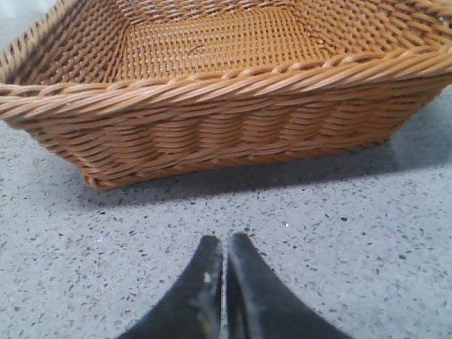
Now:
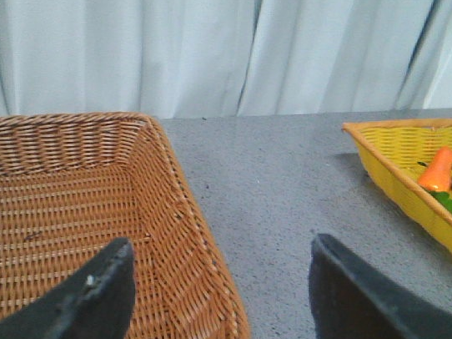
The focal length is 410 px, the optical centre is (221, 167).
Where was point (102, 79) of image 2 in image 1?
out of view
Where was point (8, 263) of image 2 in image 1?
[175, 68]
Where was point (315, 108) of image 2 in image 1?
out of view
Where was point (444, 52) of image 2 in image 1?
out of view
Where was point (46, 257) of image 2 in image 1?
[212, 62]
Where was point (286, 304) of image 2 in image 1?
out of view
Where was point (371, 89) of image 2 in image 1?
out of view
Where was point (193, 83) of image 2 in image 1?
out of view
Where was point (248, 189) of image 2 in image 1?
hidden
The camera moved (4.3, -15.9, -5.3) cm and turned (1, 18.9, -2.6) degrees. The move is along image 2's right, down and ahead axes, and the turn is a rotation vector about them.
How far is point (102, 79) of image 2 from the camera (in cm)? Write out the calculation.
In image 1: out of view, so can't triangulate
Depth ≈ 58.1 cm
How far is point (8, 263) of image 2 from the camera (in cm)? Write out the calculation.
In image 1: (175, 68)
Lens distortion: small
Without the rotation = (175, 68) rotated by (-1, -18.9, 2.6) degrees = (33, 61)
Parallax in y = 61 - 263 = -202 px
Pixels from centre = 61 - 167 = -106 px
Depth = (focal length × move down - pixels from centre × move ahead) / parallax = (410 × (-15.9) - (-106) × (-5.3)) / (-202) = (-6519 - 561.8) / (-202) = -7080.8 / (-202) = 35.1 cm
